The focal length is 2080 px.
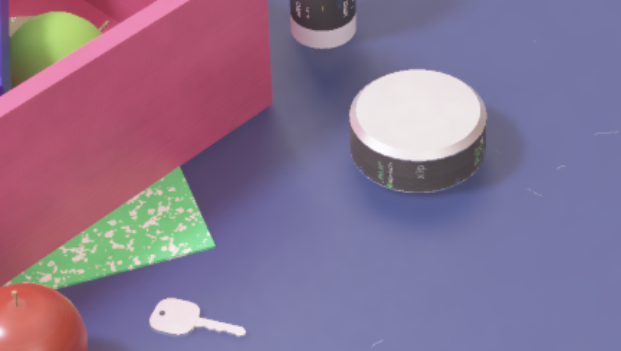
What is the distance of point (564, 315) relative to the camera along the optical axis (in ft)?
3.944

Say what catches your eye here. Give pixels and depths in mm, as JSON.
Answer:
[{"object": "key", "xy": [186, 320], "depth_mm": 1204}, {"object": "can", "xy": [417, 131], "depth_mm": 1271}]

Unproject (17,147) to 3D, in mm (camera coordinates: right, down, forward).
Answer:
(-165, -16, 1182)

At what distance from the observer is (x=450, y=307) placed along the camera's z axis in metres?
1.210

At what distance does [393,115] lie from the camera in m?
1.282

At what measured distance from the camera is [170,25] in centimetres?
123.0

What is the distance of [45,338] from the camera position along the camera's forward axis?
3.685 feet

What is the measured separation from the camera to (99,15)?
4.637 ft

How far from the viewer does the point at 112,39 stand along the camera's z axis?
1206 mm

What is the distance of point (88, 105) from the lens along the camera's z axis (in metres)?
1.210
